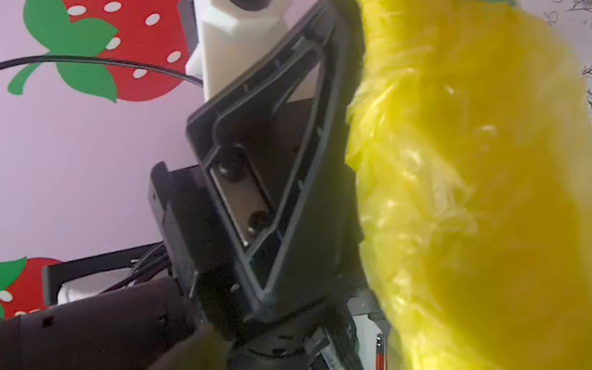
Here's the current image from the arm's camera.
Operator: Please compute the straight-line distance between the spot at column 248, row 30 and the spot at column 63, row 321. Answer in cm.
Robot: 11.0
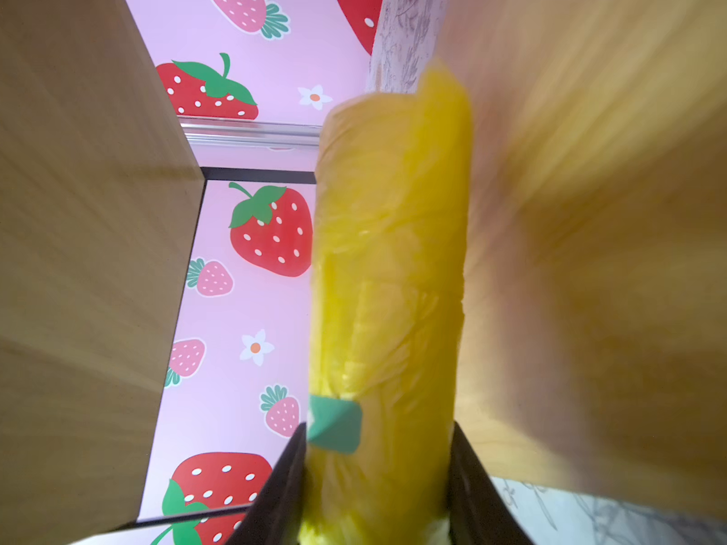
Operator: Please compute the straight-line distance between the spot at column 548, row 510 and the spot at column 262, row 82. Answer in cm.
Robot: 62.5
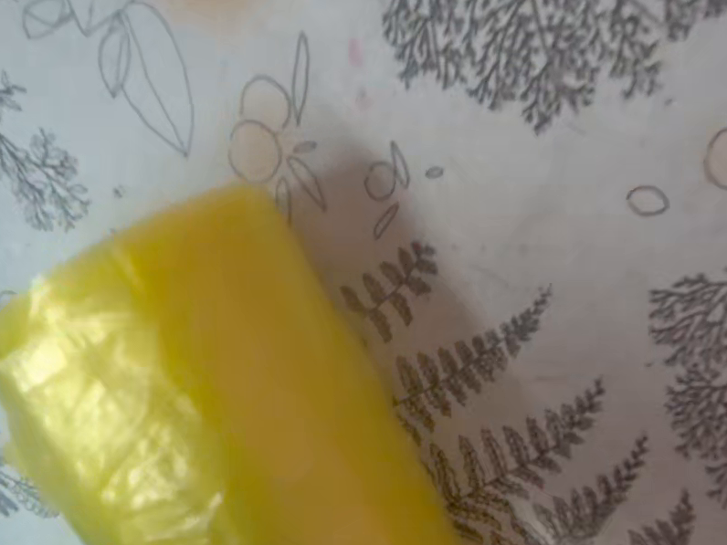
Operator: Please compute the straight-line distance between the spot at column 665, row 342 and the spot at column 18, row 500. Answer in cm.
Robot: 15.0
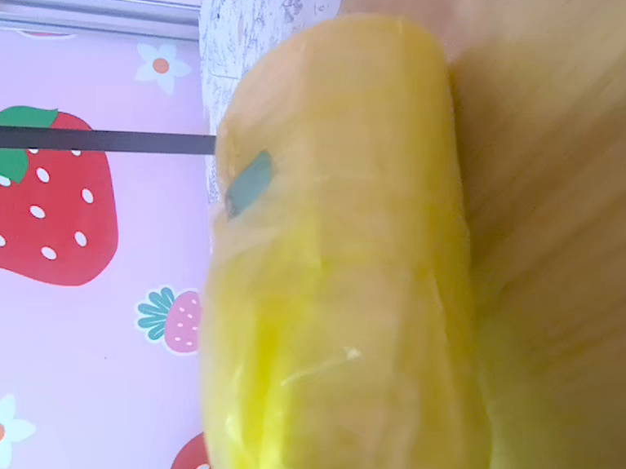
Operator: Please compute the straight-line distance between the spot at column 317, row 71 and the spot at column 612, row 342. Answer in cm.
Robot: 7.2
